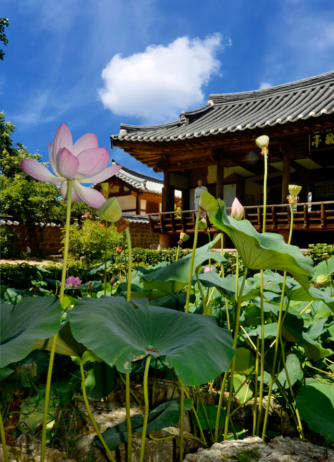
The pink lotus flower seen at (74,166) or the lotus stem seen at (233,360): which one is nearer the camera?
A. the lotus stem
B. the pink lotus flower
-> B
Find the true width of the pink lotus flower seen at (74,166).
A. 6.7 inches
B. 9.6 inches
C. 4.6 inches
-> B
